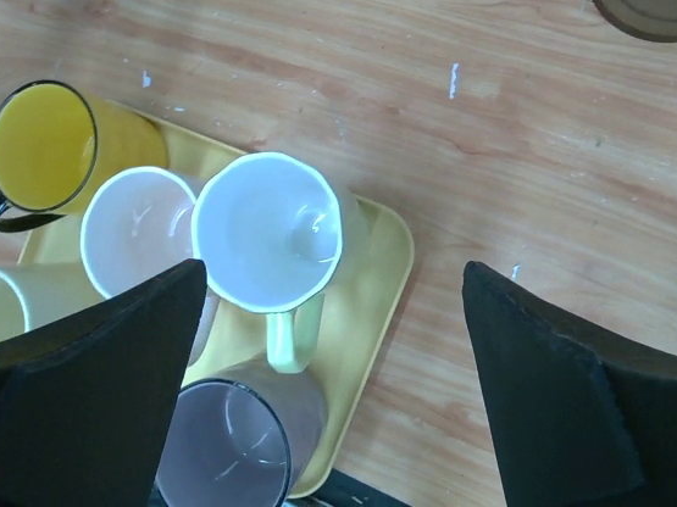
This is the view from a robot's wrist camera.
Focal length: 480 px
Q1. Pulling the yellow cup to centre it in the picture: is the leading edge its left or right side?
A1. right

Q2. When the gripper slides sideways to push the yellow cup, which side of the gripper trails, right or left, from the camera's view?
A2. right

